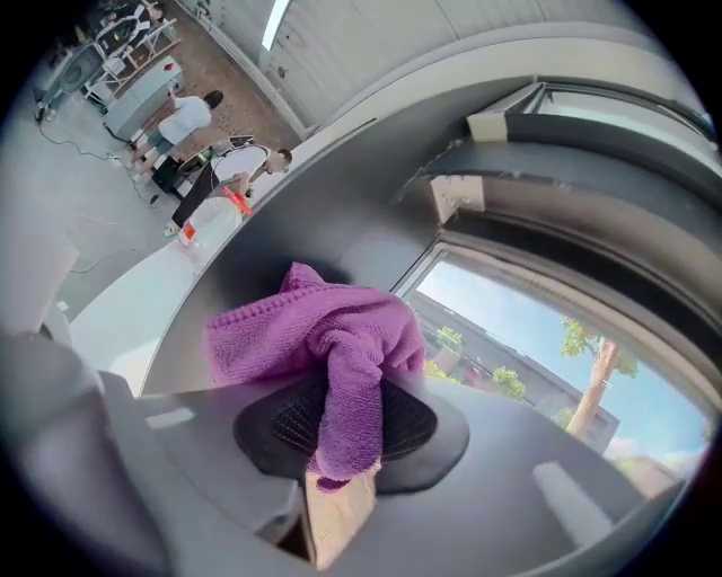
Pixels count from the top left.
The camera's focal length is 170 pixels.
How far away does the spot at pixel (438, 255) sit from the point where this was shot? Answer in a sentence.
The spot at pixel (438, 255) appears at a camera distance of 161 millimeters.

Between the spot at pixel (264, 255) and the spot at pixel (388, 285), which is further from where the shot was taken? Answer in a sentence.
Of the spot at pixel (388, 285) and the spot at pixel (264, 255), the more distant from the viewpoint is the spot at pixel (388, 285).

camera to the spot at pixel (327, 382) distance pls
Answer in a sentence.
The distance between the lens and the spot at pixel (327, 382) is 84 millimeters.

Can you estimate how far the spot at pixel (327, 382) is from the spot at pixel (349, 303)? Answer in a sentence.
The distance of the spot at pixel (349, 303) from the spot at pixel (327, 382) is about 45 millimeters.

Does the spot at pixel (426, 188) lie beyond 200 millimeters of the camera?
No

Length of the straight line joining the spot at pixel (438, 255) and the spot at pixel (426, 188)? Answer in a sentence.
The spot at pixel (426, 188) lies at a distance from the spot at pixel (438, 255) of about 67 millimeters.

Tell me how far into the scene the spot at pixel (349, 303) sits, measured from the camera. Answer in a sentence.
The distance between the lens and the spot at pixel (349, 303) is 96 millimeters.

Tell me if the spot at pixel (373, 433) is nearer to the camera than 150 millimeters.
Yes

